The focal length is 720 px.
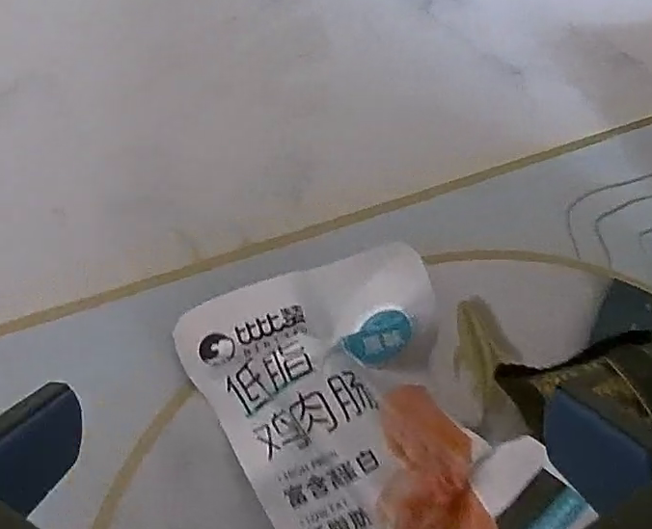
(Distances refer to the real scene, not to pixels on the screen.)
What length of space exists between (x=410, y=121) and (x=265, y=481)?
13.4cm

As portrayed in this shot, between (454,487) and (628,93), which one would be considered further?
(628,93)

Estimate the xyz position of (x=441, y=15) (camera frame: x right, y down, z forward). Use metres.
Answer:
(0.047, -0.101, 0.277)

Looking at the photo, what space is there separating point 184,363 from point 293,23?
143 millimetres

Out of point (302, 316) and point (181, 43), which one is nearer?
point (302, 316)

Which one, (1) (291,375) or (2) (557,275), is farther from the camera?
(2) (557,275)

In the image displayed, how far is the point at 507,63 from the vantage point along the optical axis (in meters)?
0.268

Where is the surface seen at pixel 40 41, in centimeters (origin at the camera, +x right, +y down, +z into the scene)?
(-10.4, -8.0, 23.8)

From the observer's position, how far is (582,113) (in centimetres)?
25.9

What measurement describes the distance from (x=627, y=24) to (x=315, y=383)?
0.234 metres

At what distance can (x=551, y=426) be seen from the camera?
12.8cm

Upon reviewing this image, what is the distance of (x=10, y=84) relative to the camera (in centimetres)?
22.6

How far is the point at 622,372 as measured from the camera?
0.184 metres

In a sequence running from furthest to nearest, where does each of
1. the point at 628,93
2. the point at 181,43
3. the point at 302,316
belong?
the point at 628,93 → the point at 181,43 → the point at 302,316

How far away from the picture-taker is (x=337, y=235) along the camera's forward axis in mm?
214

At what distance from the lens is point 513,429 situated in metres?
0.188

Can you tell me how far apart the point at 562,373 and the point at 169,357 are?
0.345 ft

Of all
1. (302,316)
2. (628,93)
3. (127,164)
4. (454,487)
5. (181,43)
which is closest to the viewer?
(454,487)

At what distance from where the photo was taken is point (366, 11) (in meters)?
0.271

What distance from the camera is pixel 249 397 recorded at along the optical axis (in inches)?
6.87

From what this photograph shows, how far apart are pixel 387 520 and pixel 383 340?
46 millimetres

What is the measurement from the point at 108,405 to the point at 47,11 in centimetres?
15.8

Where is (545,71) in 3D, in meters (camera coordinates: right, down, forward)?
(0.087, -0.076, 0.268)
